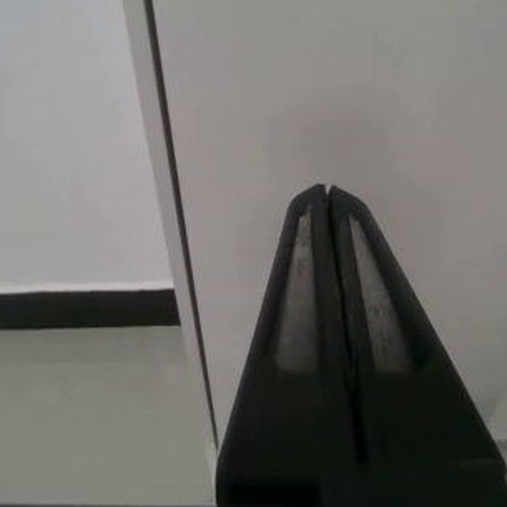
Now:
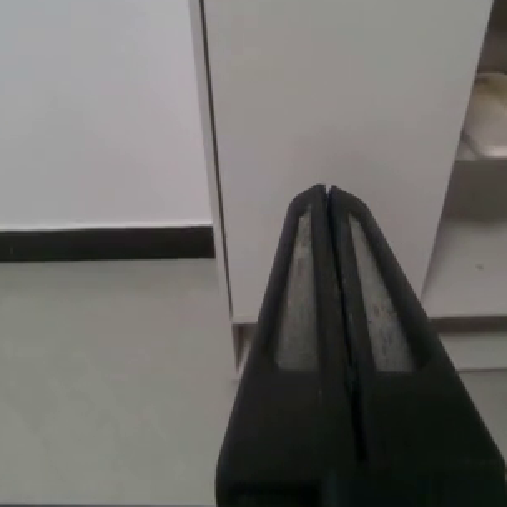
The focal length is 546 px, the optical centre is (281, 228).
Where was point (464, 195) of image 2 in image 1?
out of view
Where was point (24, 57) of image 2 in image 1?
out of view
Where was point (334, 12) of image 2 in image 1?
[390, 9]
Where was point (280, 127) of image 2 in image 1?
[284, 206]
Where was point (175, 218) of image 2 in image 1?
[146, 280]
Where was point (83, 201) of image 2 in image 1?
[25, 260]
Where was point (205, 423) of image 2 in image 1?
out of view
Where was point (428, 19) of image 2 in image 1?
out of view
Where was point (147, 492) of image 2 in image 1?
out of view
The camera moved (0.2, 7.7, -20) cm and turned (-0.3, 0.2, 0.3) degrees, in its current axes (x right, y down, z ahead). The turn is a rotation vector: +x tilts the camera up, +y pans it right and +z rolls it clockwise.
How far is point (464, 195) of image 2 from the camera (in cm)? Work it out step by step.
Match in image 1: out of view, so can't triangulate
Estimated depth ~ 82.9 cm
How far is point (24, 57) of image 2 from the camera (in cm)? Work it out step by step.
Match in image 1: out of view, so can't triangulate
Estimated depth ~ 68.8 cm
